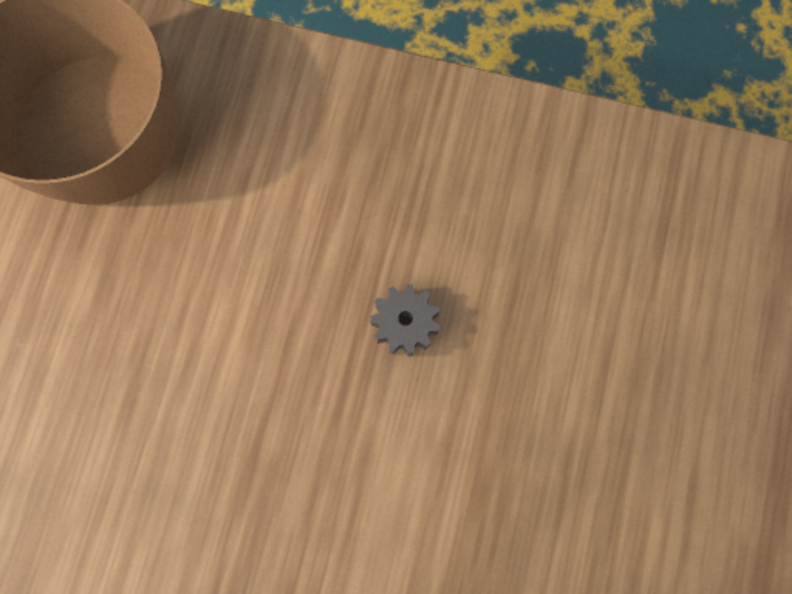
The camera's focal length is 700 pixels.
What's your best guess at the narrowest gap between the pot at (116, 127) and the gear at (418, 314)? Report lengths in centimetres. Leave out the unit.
14.0
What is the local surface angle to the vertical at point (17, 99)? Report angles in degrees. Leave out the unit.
14
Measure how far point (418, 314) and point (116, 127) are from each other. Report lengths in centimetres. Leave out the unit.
20.7
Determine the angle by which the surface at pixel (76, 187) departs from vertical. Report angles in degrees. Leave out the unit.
4
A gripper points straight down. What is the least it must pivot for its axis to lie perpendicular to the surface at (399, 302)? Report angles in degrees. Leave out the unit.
1
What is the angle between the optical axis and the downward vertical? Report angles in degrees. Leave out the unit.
11
